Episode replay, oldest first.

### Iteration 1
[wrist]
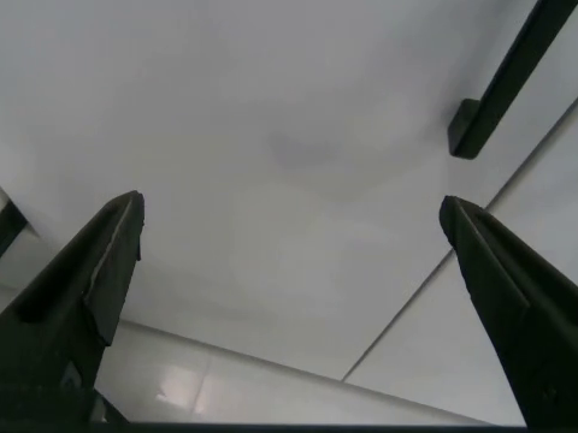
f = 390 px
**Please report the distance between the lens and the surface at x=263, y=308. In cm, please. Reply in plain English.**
Looking through the camera, the surface at x=263, y=308 is about 38.0 cm away.

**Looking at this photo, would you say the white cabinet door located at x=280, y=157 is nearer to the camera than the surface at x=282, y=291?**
yep

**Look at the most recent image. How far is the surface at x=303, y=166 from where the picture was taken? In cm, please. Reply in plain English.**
The surface at x=303, y=166 appears at a camera distance of 23.0 cm.


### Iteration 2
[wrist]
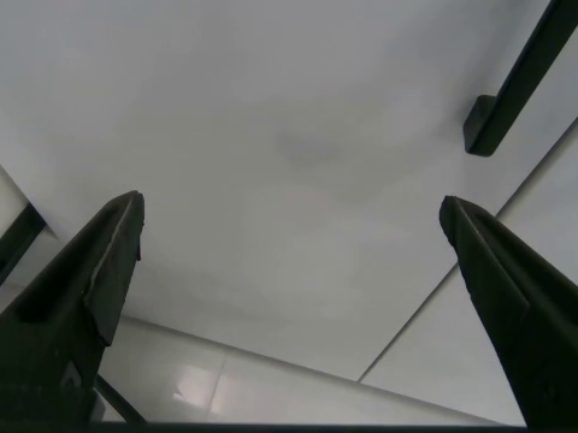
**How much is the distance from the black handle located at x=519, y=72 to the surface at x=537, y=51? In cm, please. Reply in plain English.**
The segment joining the black handle located at x=519, y=72 and the surface at x=537, y=51 has a length of 0.9 cm.

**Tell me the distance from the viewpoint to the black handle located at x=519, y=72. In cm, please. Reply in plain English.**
The black handle located at x=519, y=72 has a depth from the camera of 14.3 cm.


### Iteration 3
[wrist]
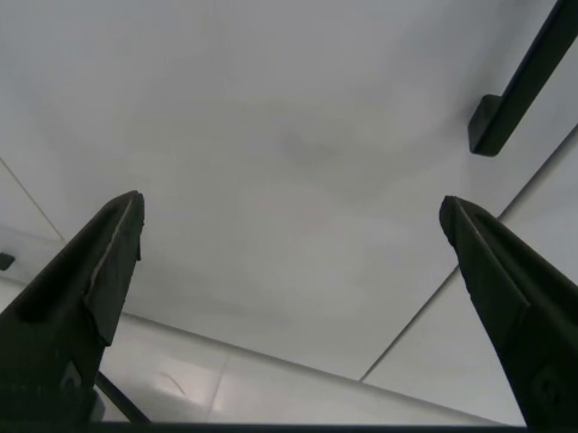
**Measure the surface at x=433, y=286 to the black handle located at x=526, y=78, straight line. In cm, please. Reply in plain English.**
The straight-line distance between the surface at x=433, y=286 and the black handle located at x=526, y=78 is 17.6 cm.

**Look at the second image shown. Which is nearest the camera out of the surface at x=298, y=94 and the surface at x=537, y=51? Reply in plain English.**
Comparing how far the surface at x=298, y=94 and the surface at x=537, y=51 are from the camera, the nearer is the surface at x=537, y=51.


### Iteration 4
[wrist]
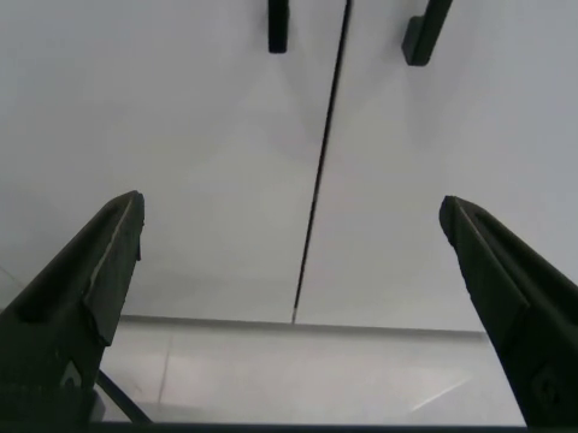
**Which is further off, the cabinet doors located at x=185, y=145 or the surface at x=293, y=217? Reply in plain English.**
For the cabinet doors located at x=185, y=145 versus the surface at x=293, y=217, the deeper object is the surface at x=293, y=217.

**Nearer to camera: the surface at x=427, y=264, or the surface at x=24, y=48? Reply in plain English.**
Depth-wise, of the surface at x=427, y=264 and the surface at x=24, y=48, the nearer is the surface at x=24, y=48.

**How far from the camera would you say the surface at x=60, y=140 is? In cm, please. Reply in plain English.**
In camera coordinates, the surface at x=60, y=140 has a depth of 26.6 cm.

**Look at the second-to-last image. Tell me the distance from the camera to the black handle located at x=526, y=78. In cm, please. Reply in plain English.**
The camera is separated from the black handle located at x=526, y=78 by 14.3 cm.

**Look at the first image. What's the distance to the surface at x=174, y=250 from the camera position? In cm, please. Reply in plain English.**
The surface at x=174, y=250 sits 34.4 cm from the camera.

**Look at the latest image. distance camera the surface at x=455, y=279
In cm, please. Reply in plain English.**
From the look of it, the surface at x=455, y=279 is 38.7 cm from the camera.

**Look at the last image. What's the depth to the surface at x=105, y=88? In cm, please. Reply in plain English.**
The range from the camera to the surface at x=105, y=88 is 23.1 cm.

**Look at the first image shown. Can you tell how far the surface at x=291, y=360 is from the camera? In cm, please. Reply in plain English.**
The surface at x=291, y=360 is at a depth of 46.3 cm.

